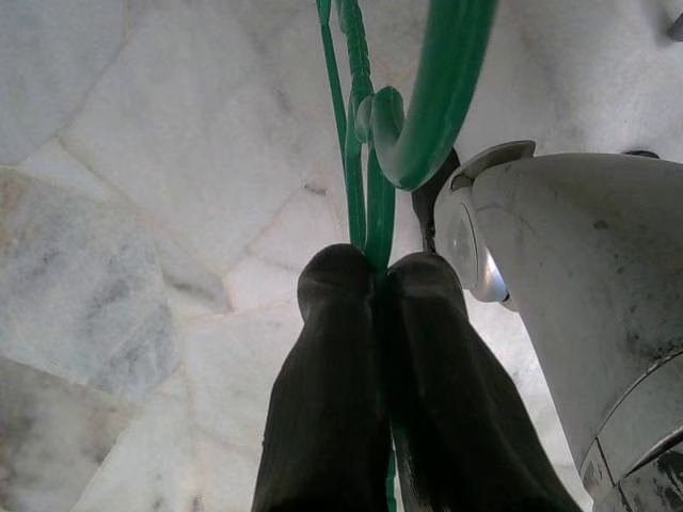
What is the direct line distance between the surface at (210, 28) and the surface at (550, 241), in mm? Number only.
Answer: 560
Find which of the surface at (550, 241) and the surface at (210, 28) lies farther from the camera.
Answer: surface at (210, 28)
What's the camera's distance to the surface at (159, 305), in mm? Number only.
Answer: 679
What's the length of the vector from the surface at (34, 258) to the surface at (159, 305), in mm? Number only.
Answer: 211
What distance separates the surface at (34, 258) from the camera, in mm? Number only.
Answer: 677
From where this photo was taken, how far away is the surface at (416, 239), in mm? Number only.
Answer: 608
Is the surface at (272, 193) out past 300 mm from the camera? Reply YES or NO.
Answer: YES
Depth estimate for the surface at (656, 72), please. Measure in mm. Number only.
Answer: 534
